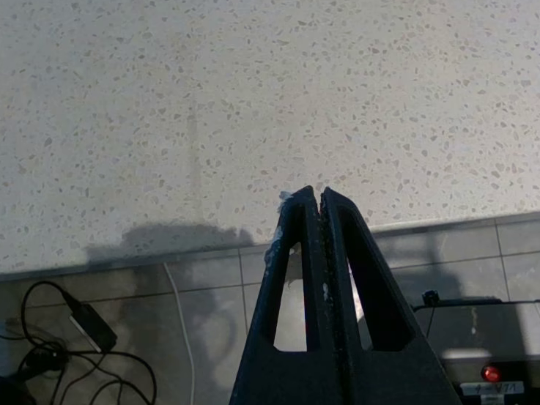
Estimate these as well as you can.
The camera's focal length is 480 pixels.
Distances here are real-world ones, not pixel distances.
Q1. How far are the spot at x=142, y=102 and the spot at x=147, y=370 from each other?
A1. about 99.9 centimeters

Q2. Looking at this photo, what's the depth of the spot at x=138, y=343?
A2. about 116.1 centimeters

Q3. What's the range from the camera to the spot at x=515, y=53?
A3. about 29.2 centimeters

